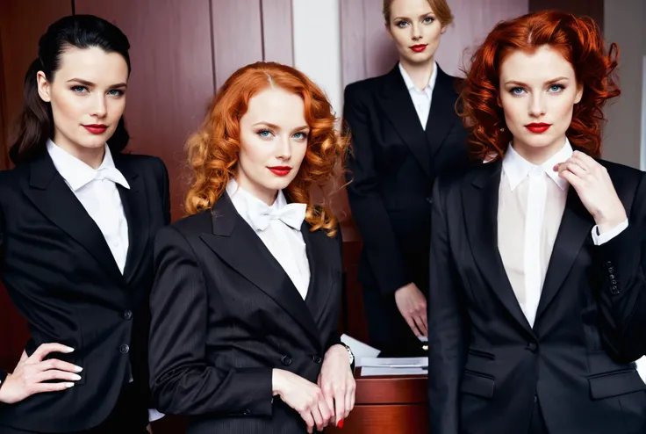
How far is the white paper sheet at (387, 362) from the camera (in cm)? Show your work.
Opposite edges: (356, 361), (428, 361)
Real size ≈ 22.3 cm
Apparent size = 428 - 356 = 72 px
Focal length ≈ 760 px
Depth = focal length · real size / apparent size = 760 · 22.3 / 72 = 235.4 cm
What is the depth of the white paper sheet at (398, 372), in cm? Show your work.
Opposite edges: (361, 371), (427, 371)
Real size ≈ 20.0 cm
Apparent size = 427 - 361 = 66 px
Depth = focal length · real size / apparent size = 760 · 20.0 / 66 = 230.3 cm
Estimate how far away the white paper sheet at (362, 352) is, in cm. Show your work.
Opposite edges: (340, 336), (378, 355)
Real size ≈ 14.3 cm
Apparent size = √((378 - 340)² + (355 - 336)²) = 42 px
Depth = focal length · real size / apparent size = 760 · 14.3 / 42 = 258.8 cm
